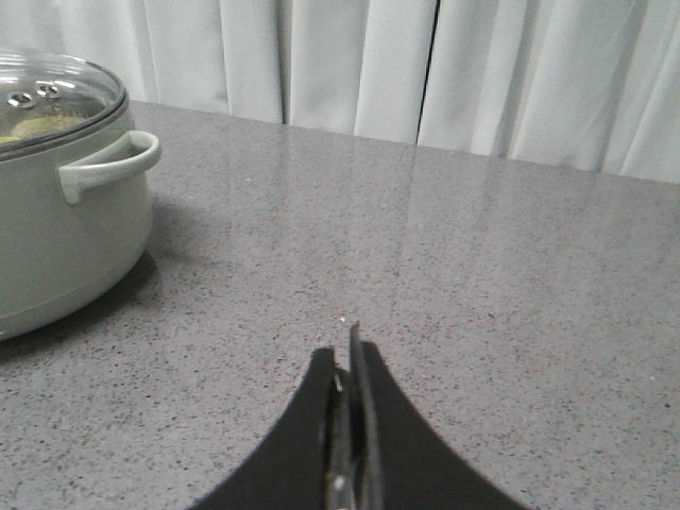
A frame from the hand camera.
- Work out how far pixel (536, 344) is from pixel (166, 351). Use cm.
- 26.6 centimeters
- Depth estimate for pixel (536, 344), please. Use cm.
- 38.9 centimeters
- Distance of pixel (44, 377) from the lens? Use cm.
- 33.2 centimeters
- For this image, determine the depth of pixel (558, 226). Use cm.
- 55.5 centimeters
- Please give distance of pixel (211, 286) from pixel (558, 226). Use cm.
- 36.3 centimeters
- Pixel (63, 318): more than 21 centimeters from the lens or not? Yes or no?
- yes
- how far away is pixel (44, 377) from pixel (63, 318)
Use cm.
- 5.9 centimeters
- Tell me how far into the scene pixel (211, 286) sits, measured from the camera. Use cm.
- 42.5 centimeters
